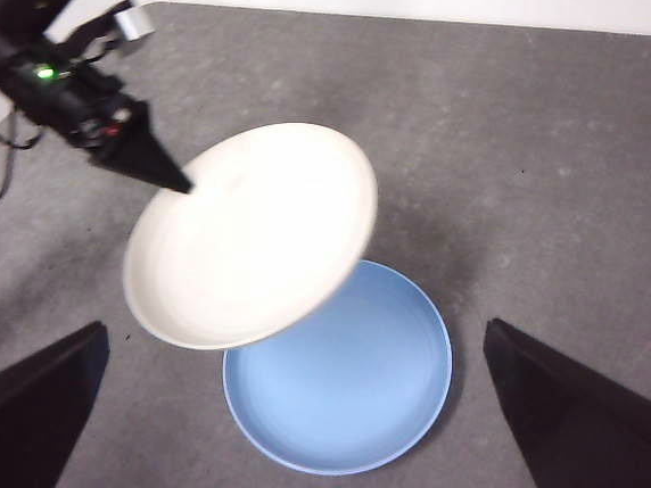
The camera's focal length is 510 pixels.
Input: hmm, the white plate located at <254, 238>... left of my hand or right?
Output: Left.
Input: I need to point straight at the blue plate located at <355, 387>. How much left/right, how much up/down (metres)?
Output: Right: 0.051 metres, down: 0.230 metres.
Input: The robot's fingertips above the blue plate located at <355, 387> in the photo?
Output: Yes.
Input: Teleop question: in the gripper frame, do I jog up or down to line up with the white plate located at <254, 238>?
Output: Down.
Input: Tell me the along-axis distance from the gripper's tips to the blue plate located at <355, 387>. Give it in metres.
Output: 0.256 metres.
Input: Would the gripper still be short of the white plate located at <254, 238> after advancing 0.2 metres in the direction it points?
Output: Yes.
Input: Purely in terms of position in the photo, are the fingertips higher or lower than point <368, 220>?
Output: Lower.
